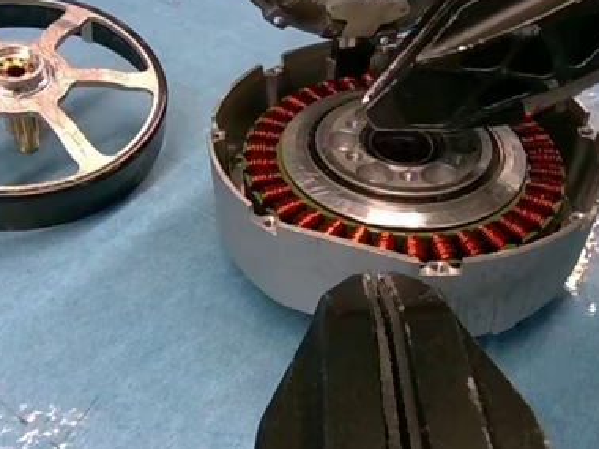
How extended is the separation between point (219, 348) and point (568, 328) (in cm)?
8.1

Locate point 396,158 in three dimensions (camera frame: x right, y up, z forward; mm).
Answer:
(23, 15, 146)

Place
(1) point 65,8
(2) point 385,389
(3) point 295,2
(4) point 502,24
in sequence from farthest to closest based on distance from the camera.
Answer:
1. (1) point 65,8
2. (3) point 295,2
3. (4) point 502,24
4. (2) point 385,389

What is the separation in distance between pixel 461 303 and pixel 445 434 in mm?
61

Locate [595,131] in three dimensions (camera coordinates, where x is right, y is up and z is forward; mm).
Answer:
(72, 22, 147)

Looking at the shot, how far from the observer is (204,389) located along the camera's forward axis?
133mm

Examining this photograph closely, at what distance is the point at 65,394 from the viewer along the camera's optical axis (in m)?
0.132

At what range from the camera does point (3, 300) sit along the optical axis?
14.8 centimetres

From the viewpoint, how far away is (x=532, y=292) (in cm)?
12.8

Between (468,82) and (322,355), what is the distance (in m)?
0.072

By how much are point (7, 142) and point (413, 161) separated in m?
0.130

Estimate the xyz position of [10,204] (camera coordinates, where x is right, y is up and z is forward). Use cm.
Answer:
(-7.4, 0.5, 16.2)

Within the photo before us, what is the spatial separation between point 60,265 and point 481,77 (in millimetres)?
110

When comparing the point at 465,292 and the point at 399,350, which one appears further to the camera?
the point at 465,292

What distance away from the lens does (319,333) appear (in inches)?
3.17

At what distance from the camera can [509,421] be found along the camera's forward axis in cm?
6.5

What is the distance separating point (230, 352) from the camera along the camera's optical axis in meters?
0.140

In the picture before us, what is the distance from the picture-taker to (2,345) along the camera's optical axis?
0.140 m

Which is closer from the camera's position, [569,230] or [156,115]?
[569,230]

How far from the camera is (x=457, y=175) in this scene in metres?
0.143

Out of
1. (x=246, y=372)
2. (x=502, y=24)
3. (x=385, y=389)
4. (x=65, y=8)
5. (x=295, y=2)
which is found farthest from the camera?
(x=65, y=8)

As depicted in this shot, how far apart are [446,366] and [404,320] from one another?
0.40 inches

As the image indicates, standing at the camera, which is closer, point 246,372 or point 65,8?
point 246,372
